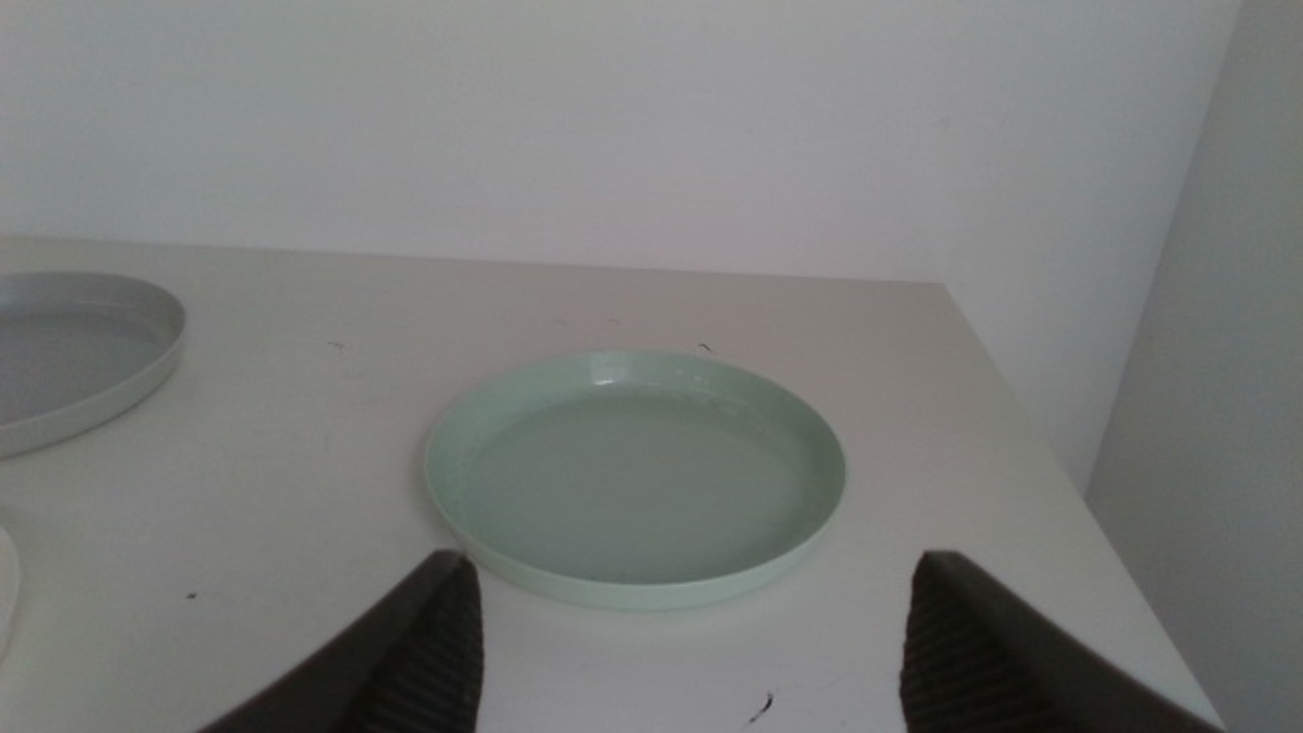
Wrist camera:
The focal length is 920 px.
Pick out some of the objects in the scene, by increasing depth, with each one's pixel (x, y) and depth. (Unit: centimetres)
- green round tray: [648, 481], 42.2 cm
- gray round tray: [78, 351], 50.2 cm

